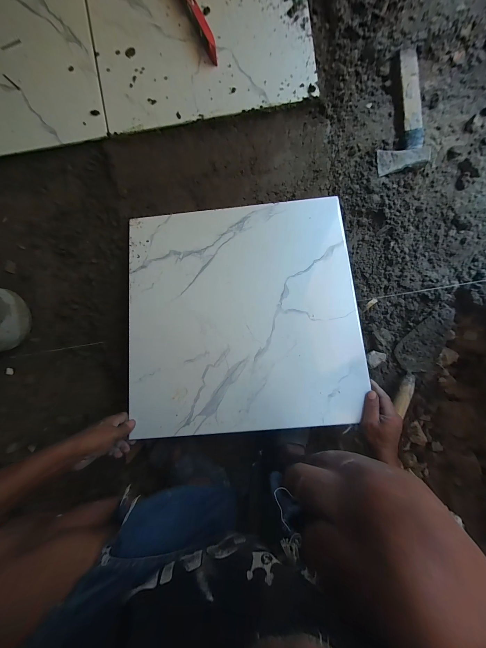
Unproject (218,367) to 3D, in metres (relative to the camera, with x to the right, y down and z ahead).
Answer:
(-0.051, 0.092, 0.470)

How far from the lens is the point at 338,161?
531 mm

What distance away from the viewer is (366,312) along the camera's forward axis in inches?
21.08

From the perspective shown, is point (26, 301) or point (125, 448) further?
point (26, 301)

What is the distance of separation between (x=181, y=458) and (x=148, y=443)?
103 millimetres

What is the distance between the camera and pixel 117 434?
16.73 inches

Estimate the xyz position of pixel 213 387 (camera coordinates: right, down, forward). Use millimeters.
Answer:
(-62, 132, 465)

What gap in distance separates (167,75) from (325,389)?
31.51 inches

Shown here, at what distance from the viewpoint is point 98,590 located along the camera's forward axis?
25.9 cm

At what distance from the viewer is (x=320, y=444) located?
21.61 inches

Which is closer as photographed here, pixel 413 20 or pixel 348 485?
pixel 348 485

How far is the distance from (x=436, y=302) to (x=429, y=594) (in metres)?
0.557

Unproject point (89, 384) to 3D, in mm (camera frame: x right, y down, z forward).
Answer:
(-403, 159, 590)

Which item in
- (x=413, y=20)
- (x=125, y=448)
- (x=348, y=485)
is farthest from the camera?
(x=413, y=20)

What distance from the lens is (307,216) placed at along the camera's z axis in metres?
0.516

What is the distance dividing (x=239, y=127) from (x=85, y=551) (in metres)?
0.811

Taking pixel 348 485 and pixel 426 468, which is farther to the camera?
pixel 426 468

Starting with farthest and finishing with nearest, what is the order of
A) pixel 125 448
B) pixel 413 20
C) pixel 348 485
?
pixel 413 20 → pixel 125 448 → pixel 348 485

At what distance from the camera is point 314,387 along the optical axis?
1.503 ft

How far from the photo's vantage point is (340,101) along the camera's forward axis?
0.529 m

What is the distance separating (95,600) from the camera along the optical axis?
0.253 meters

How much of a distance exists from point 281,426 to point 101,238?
0.610 meters

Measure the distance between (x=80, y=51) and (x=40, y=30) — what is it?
0.349 feet
